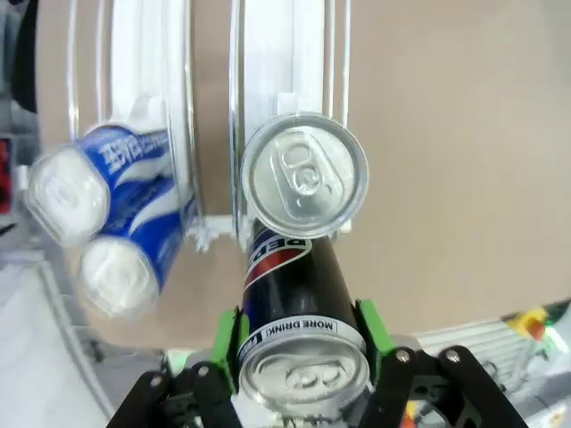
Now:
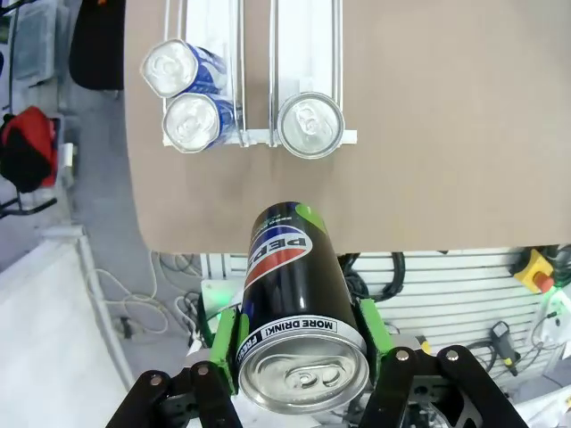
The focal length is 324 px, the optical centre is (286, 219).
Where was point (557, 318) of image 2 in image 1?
[545, 354]
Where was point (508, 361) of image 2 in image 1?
hidden
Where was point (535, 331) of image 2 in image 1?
[522, 366]
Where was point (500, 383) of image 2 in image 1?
hidden
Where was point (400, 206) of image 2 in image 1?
[395, 295]
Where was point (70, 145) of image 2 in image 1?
[24, 168]
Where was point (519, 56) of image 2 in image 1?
[548, 105]
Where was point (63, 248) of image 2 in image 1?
[26, 273]
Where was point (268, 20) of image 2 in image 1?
[228, 61]
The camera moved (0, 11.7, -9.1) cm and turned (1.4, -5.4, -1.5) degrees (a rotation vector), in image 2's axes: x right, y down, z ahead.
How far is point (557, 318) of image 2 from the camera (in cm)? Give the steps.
Same point in image 1: (545, 354)
Lens distortion: too large to triangulate
Depth by eye: about 60.1 cm
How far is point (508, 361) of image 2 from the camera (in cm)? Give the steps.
Same point in image 1: hidden, so can't triangulate
Depth by eye: about 66.8 cm
